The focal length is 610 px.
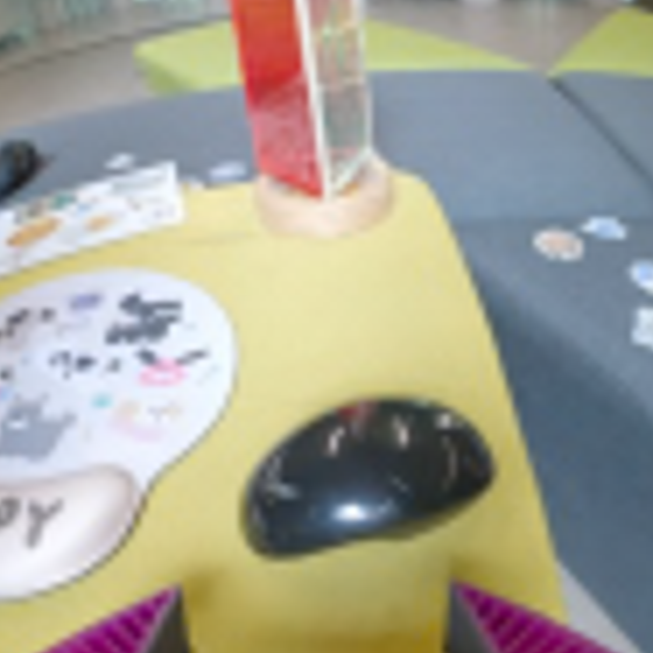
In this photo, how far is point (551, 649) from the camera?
11.0 centimetres

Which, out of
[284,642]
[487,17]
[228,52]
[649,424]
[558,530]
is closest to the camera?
[284,642]

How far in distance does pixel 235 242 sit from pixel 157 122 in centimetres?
48.2

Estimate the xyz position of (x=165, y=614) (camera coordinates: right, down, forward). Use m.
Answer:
(-0.038, 0.068, 0.131)

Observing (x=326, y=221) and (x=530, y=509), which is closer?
(x=530, y=509)

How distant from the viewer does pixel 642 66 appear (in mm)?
914

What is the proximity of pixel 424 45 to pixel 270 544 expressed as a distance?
102.8 cm

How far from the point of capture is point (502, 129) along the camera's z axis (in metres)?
0.68

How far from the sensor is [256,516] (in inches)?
9.14

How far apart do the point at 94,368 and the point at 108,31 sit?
16.614ft

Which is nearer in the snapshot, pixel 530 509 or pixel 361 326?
pixel 530 509

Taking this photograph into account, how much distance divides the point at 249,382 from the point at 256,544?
9.9 centimetres

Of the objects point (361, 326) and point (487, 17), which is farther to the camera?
point (487, 17)

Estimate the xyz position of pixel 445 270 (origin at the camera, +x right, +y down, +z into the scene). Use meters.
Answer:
(0.075, -0.036, 0.381)

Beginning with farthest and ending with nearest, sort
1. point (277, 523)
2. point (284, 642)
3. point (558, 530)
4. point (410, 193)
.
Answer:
point (558, 530) → point (410, 193) → point (277, 523) → point (284, 642)

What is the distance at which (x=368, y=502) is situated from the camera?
0.731 feet

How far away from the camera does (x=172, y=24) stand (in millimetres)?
4202

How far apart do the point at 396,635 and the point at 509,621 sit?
91 mm

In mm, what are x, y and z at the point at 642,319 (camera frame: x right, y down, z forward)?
(218, -7, 385)

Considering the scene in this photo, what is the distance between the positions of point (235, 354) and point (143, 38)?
4.36 metres

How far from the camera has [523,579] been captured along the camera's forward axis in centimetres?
21.6

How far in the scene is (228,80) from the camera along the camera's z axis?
3.116 feet

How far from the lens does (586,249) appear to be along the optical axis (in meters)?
0.45
